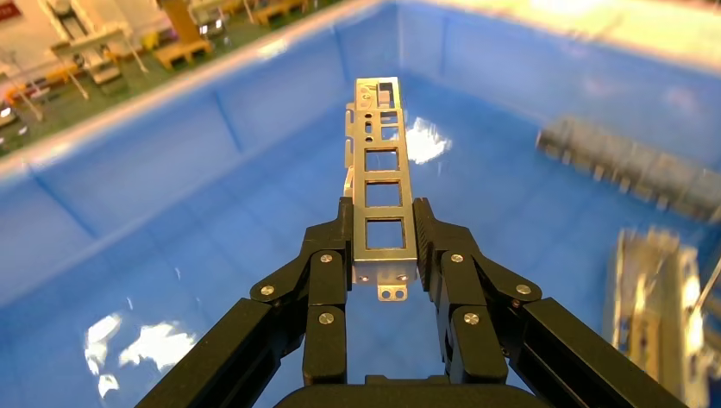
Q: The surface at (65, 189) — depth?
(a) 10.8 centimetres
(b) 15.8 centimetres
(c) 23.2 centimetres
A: c
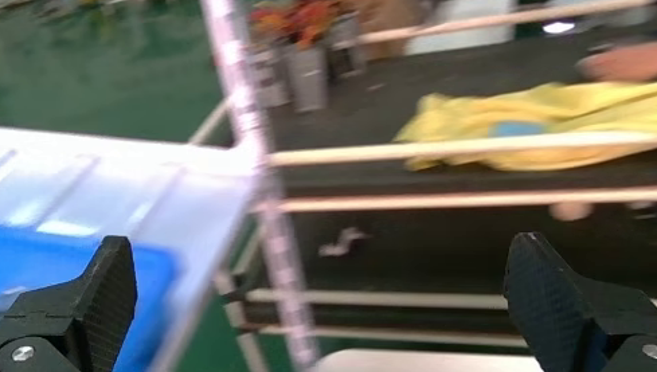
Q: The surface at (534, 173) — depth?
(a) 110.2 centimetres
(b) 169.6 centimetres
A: a
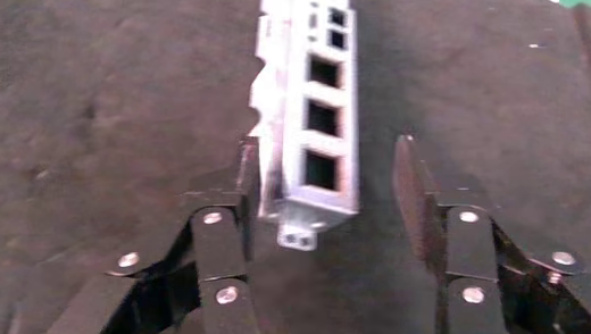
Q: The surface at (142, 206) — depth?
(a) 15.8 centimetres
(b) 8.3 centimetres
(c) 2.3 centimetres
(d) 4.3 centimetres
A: a
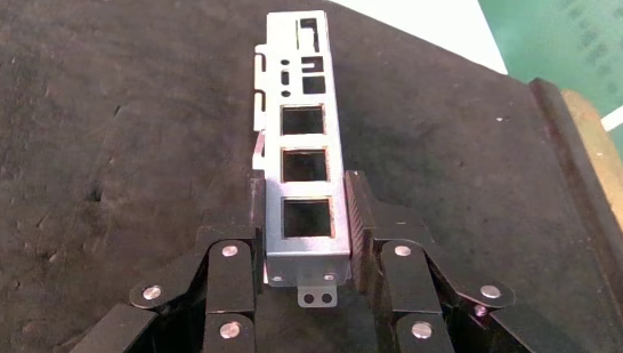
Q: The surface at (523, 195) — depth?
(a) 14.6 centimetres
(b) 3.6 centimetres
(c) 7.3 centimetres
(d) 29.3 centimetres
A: d
